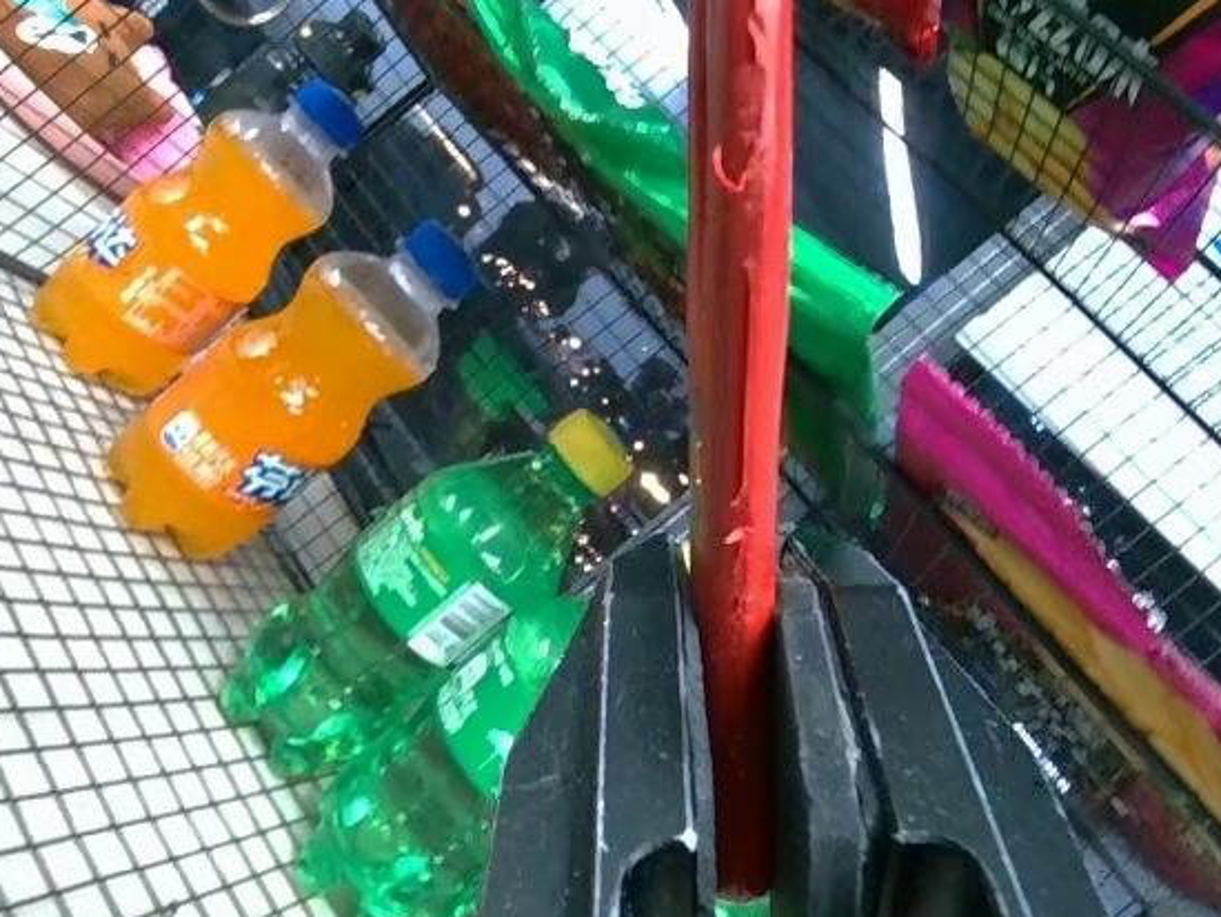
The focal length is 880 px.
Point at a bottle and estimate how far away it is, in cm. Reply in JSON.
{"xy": [156, 280], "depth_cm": 35.5}
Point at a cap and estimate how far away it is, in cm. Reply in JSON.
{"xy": [580, 436], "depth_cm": 29.9}
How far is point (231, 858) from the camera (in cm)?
25.8
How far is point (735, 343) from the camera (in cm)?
6.6
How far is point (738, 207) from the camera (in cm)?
6.4
